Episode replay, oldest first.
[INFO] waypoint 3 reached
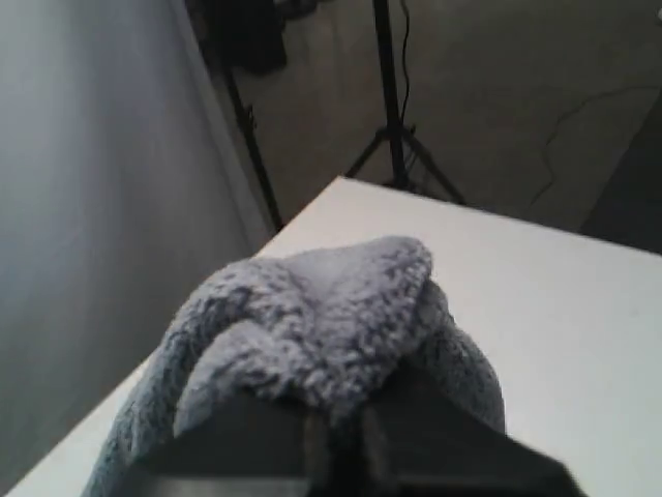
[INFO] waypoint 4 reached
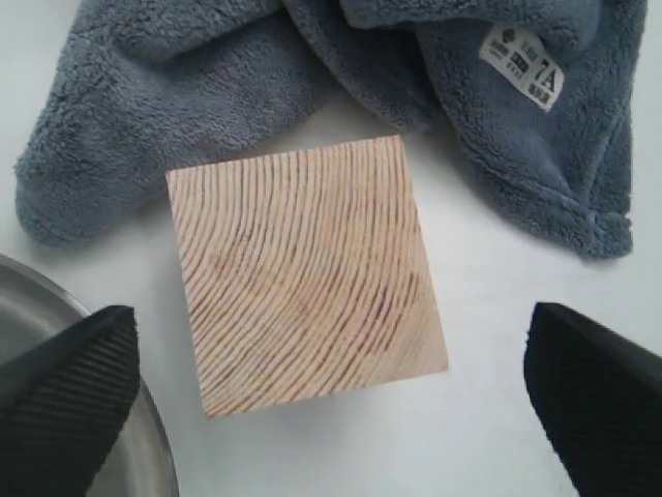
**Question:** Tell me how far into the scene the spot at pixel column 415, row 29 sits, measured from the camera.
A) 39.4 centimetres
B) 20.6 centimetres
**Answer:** B

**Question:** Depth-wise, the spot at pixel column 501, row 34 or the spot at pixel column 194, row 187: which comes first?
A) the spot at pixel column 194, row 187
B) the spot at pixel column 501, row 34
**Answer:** A

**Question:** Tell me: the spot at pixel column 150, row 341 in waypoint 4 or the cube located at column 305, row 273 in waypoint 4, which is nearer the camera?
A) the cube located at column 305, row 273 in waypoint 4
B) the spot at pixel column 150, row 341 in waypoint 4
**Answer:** A

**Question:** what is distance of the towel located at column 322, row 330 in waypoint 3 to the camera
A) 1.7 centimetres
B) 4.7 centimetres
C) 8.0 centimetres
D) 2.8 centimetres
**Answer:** C

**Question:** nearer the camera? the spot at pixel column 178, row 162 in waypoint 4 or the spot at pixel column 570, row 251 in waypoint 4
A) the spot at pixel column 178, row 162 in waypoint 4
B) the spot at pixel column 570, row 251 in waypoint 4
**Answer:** A

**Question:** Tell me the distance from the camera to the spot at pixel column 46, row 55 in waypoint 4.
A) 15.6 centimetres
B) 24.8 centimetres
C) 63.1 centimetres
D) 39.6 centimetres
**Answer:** B

